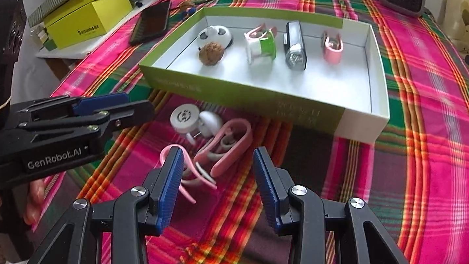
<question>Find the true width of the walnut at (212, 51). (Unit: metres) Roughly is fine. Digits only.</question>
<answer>0.03</answer>
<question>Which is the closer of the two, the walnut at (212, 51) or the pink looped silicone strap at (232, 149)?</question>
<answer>pink looped silicone strap</answer>
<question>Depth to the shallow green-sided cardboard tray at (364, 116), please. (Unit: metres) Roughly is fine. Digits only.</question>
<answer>0.11</answer>
